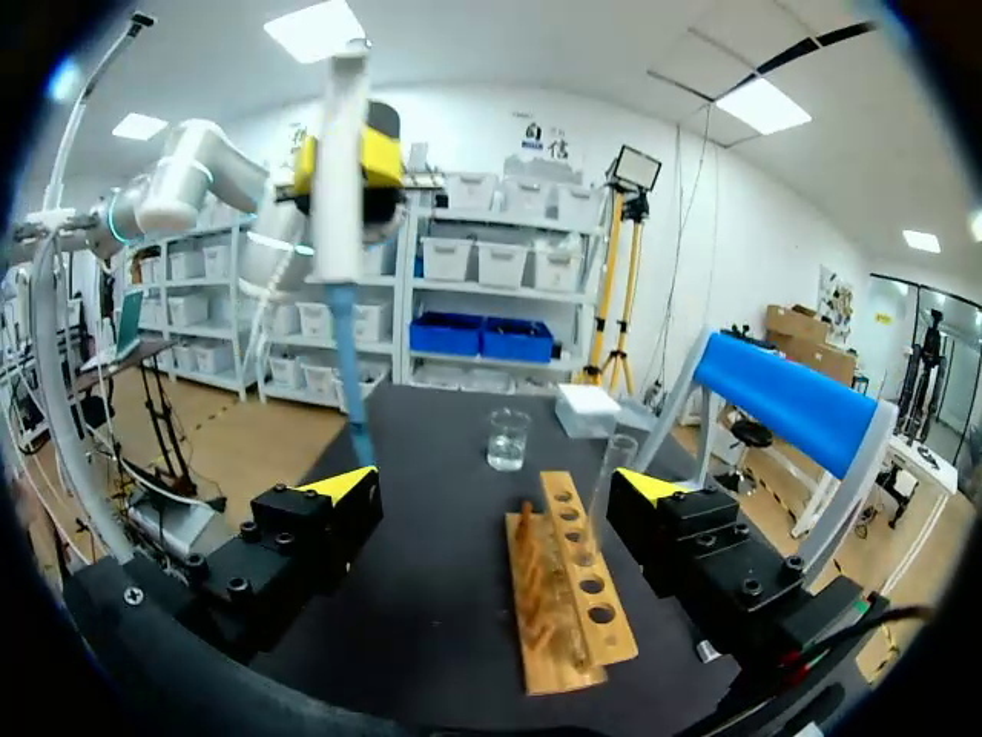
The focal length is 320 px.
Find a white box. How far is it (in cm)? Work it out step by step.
Position in the image: (445, 254)
Endpoints: (448, 238), (448, 280)
Apparent span = 280 - 238 = 42 px
Real span ≈ 23.7 cm
Depth = focal length × real span / apparent span = 320 × 23.7 / 42 = 180.6 cm
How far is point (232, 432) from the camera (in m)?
1.563
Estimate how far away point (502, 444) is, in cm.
48.2
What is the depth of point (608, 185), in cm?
153.8
